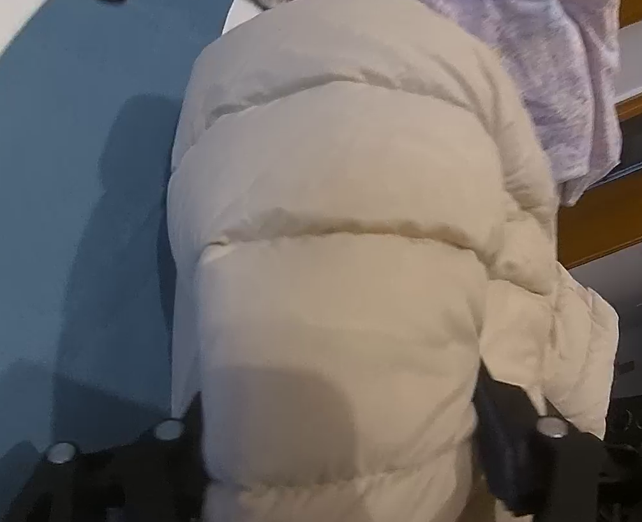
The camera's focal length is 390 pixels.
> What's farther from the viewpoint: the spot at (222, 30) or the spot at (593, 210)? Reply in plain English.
The spot at (593, 210) is more distant.
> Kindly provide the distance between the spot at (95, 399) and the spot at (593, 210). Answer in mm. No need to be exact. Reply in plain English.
Estimated: 1848 millimeters.
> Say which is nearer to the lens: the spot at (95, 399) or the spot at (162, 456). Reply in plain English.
The spot at (162, 456), by the look of it.
